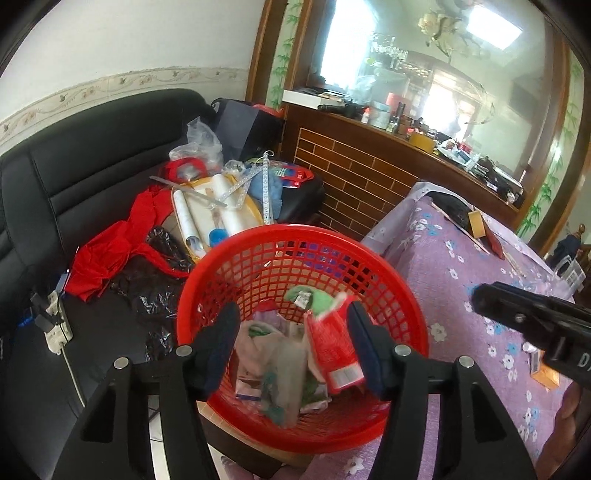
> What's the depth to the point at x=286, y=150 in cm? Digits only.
109.0
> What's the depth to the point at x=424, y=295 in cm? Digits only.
24.7
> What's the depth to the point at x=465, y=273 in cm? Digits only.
30.4
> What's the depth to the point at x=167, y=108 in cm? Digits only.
70.1
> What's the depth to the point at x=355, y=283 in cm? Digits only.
24.3
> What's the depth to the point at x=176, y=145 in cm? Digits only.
78.4
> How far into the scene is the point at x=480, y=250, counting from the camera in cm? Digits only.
38.6
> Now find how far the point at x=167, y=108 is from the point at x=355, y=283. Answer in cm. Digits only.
96.4
